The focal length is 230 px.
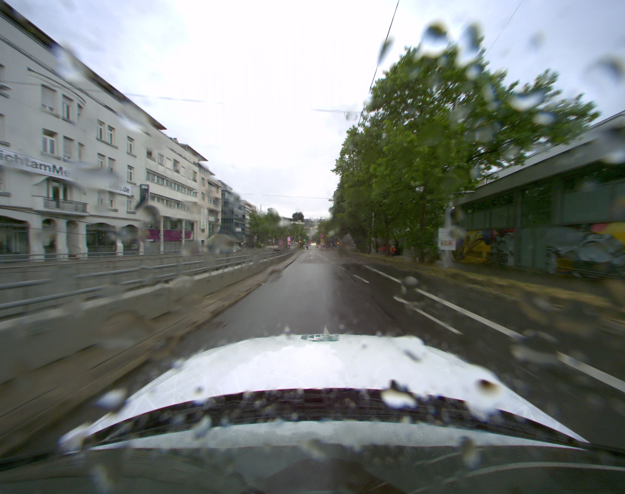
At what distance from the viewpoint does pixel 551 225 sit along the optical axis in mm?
12138

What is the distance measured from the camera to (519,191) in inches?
582

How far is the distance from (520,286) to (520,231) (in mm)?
10365

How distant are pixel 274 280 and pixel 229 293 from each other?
12.7ft

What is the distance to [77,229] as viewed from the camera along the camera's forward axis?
22009 millimetres

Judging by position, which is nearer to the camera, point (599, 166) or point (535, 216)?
point (599, 166)

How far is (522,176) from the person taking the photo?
14182 mm

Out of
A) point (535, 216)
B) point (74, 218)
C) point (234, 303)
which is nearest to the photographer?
point (234, 303)

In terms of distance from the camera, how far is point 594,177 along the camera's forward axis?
11.8 m

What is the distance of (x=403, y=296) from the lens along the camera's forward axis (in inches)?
283

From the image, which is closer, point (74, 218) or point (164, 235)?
point (74, 218)

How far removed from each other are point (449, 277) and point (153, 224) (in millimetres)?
38641

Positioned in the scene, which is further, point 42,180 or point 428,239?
point 42,180

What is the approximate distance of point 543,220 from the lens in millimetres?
14685

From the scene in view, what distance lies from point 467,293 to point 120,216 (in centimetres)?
3412

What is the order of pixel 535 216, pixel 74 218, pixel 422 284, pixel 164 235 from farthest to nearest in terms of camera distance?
1. pixel 164 235
2. pixel 74 218
3. pixel 535 216
4. pixel 422 284

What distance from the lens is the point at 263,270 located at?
14.0 m

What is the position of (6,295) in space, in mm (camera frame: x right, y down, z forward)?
(-11402, 1824, 8601)

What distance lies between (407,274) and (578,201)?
331 inches

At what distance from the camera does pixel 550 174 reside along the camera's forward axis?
12103 mm

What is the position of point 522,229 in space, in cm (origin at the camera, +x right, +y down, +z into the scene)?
(1295, -99, 1472)

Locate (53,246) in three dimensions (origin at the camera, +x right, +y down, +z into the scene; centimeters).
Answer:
(-2255, 11, 2004)

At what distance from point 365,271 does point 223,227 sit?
65790mm
